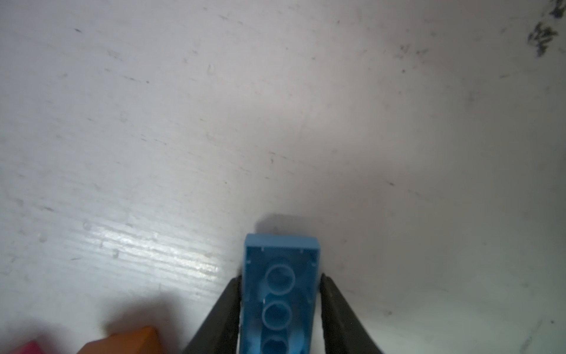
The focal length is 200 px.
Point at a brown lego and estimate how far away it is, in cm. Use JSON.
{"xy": [138, 342], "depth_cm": 8.8}
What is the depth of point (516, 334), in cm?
10.9
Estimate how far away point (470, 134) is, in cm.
9.3
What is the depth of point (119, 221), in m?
0.088
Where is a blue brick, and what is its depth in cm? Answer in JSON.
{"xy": [280, 274], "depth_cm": 8.5}
